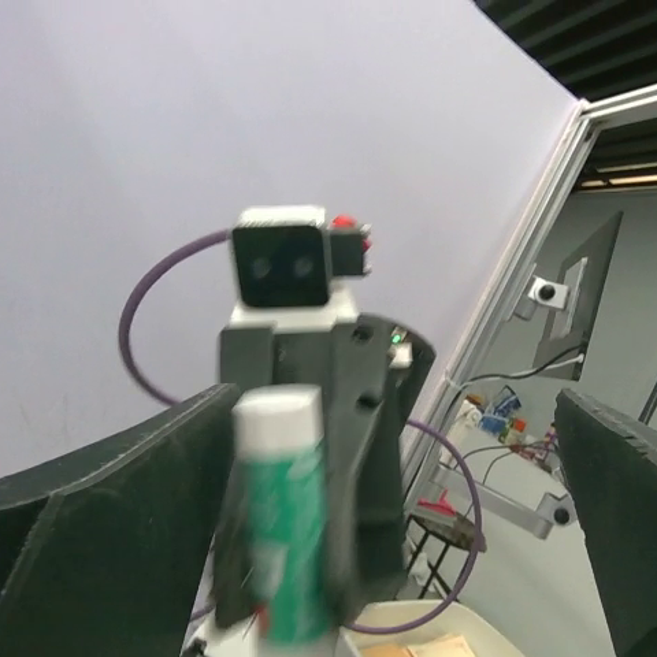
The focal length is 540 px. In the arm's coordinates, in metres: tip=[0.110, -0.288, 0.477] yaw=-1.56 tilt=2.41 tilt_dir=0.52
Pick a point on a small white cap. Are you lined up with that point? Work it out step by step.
Small white cap: at (277, 418)
Spot straight below the gripper: (355, 490)
Offset right in the picture ≈ -0.023 m
Offset up in the picture ≈ -0.026 m, after correcting for the viewing angle (in raw pixels, the point is above the landing spot)
Picture right, in the arm's axes = (cos(yaw), sin(yaw)) = (cos(-1.56), sin(-1.56)) = (0.011, -1.000)
Picture up, in the arm's axes = (-sin(yaw), cos(yaw)) = (1.000, 0.011)
Move = offset right · picture right + offset up · picture up = -0.023 · (0.011, -1.000) + (-0.026) · (1.000, 0.011) = (-0.026, 0.023) m
Target = tip + move = (0.110, -0.288) + (-0.026, 0.023) = (0.084, -0.265) m
Distance to move = √((-0.026)² + 0.023²) = 0.035 m
Lined up (within 0.02 m)? 0.035 ≥ 0.02, so no
